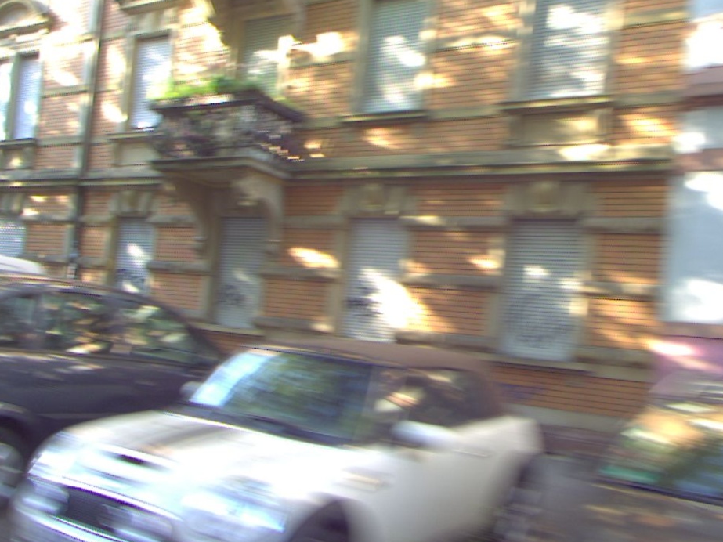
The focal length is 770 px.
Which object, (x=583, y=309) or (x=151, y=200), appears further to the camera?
(x=151, y=200)

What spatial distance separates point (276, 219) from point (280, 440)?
9521mm

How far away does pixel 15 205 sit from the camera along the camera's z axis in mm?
17410

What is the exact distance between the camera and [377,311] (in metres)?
12.2

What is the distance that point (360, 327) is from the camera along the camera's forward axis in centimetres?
1231

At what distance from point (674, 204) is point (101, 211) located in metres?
11.1

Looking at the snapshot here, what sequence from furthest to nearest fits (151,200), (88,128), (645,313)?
(88,128) > (151,200) > (645,313)

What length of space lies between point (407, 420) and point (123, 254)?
1244cm

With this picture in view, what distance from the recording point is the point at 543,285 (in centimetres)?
1068

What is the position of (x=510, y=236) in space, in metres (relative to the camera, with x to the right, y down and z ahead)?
(2.12, -0.47, 11.00)

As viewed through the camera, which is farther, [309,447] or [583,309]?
[583,309]

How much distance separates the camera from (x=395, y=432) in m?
4.25

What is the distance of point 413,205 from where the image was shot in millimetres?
11829

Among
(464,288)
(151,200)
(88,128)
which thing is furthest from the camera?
(88,128)

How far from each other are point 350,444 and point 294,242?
9.17m

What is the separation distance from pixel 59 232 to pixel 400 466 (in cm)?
1413

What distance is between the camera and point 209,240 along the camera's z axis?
46.4 feet

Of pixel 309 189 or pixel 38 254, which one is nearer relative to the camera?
pixel 309 189

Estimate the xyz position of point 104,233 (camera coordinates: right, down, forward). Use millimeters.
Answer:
(-5082, -684, 15835)

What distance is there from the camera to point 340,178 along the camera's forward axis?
1247 centimetres

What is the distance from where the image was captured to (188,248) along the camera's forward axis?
47.5 ft

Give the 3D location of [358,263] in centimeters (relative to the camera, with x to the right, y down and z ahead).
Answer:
(-4, -10, 1249)

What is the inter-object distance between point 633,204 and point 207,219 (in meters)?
7.55
